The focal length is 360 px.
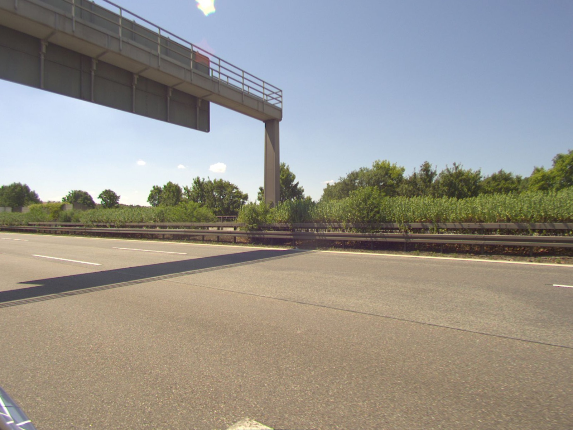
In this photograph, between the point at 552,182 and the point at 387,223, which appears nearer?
the point at 387,223

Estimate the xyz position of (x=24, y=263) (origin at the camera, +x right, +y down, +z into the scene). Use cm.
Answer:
(-936, 167, 1253)

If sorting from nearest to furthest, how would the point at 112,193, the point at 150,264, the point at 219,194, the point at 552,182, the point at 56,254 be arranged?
1. the point at 150,264
2. the point at 56,254
3. the point at 552,182
4. the point at 219,194
5. the point at 112,193

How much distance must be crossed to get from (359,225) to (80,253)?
1247 centimetres

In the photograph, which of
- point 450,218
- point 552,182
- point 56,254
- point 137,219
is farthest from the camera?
point 552,182

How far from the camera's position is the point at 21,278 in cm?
910

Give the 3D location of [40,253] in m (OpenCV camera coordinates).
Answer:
(-11.35, 1.73, 16.22)

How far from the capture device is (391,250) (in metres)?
14.3

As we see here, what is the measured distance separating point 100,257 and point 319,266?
29.4ft

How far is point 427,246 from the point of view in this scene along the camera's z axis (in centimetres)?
1389

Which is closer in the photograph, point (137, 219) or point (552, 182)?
point (137, 219)

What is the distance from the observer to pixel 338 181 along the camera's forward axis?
38.6 m

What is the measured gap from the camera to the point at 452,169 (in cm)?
3317

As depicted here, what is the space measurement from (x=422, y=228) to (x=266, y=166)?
898cm

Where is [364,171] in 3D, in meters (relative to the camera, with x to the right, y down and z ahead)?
(8.73, -4.72, 40.22)

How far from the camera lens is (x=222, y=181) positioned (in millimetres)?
54215

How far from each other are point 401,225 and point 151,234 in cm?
1664

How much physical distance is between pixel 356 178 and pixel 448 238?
85.5ft

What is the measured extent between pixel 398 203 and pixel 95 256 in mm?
12578

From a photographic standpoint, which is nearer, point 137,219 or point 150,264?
point 150,264

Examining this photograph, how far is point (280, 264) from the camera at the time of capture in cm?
1113

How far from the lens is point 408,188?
119 ft

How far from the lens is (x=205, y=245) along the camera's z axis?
19900 mm
